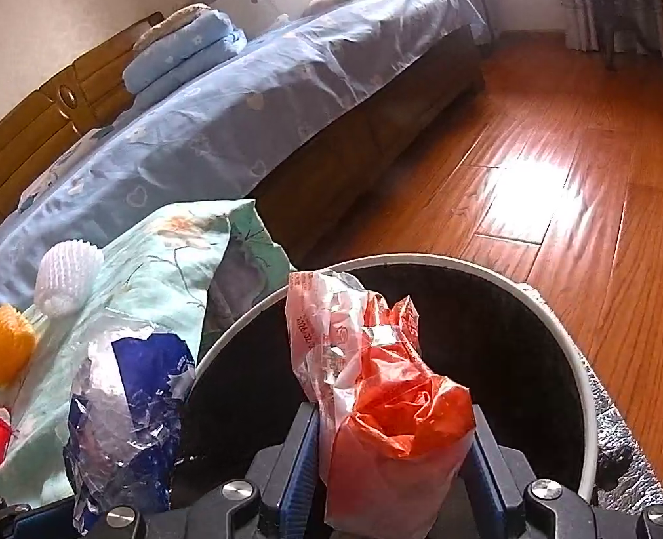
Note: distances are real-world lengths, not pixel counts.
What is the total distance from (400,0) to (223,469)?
1344 mm

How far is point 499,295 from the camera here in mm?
179

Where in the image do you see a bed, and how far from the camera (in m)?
[246, 109], 0.758 m

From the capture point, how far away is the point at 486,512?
0.07 m

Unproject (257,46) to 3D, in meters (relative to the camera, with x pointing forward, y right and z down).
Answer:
(1.467, -0.328, -0.918)

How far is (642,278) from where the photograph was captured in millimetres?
614

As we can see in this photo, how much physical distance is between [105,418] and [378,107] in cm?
107.4

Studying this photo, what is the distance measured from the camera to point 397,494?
0.286 ft

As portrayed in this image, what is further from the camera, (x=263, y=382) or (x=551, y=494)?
(x=263, y=382)

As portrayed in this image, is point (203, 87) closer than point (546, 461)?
No

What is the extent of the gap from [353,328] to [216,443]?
0.13 m

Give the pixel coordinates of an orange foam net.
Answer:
[6,342]

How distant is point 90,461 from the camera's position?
0.12 metres

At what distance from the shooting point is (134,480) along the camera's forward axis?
11.9 centimetres

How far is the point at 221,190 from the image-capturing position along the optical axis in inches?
29.33

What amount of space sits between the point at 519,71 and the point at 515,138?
0.69m

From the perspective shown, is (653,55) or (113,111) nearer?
(653,55)

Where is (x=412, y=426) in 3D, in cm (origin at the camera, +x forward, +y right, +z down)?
(8.8, 1.9, 3.7)

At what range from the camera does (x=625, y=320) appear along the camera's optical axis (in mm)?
575

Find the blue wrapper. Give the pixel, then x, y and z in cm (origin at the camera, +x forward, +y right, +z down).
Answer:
(128, 418), at (12.9, -7.7, 5.2)
